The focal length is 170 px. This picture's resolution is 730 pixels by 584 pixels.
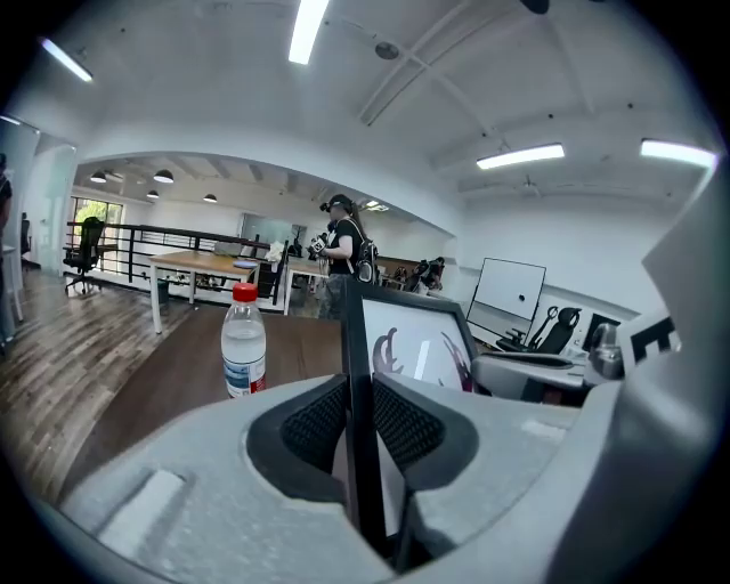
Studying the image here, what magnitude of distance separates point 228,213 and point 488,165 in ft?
19.637

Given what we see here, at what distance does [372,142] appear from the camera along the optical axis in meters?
2.409

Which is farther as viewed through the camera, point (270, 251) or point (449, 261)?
point (449, 261)

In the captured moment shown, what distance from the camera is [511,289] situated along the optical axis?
99.52 inches

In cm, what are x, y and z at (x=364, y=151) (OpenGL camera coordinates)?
(8.0, 230.6, -242.0)

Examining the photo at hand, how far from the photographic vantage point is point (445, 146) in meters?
2.374

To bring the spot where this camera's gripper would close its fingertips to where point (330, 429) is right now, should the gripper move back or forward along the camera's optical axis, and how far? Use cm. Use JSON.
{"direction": "back", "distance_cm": 2.8}

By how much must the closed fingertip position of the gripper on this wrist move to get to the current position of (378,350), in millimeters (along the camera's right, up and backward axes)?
(6, 6, -18)

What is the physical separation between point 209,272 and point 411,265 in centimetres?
453.8

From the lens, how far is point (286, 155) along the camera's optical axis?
2.026 m

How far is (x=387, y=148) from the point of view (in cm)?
253.6

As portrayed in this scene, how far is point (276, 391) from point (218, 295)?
3021 mm

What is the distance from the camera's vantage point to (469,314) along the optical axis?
3.219 meters

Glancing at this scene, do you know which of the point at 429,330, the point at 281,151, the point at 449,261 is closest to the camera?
the point at 429,330

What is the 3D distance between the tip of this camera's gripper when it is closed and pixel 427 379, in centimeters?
5.8

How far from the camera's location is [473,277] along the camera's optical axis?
3.263 metres

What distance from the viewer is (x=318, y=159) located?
221.6cm

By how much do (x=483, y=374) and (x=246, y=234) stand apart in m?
5.676

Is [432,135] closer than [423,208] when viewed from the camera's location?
Yes

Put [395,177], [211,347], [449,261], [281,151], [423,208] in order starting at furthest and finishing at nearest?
[449,261], [423,208], [395,177], [281,151], [211,347]

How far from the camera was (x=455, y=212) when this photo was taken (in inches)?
135.56

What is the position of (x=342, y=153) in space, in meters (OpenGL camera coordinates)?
(-0.267, 2.159, -2.313)

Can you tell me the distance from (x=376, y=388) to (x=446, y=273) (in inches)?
169.99

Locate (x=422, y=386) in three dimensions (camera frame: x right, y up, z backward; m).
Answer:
(0.035, -0.054, -0.085)

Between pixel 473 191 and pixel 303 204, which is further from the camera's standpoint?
pixel 303 204

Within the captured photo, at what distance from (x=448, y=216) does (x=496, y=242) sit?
116.0 cm

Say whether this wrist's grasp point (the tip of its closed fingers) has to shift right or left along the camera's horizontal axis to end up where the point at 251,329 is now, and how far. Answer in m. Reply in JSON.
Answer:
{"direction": "left", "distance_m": 0.151}
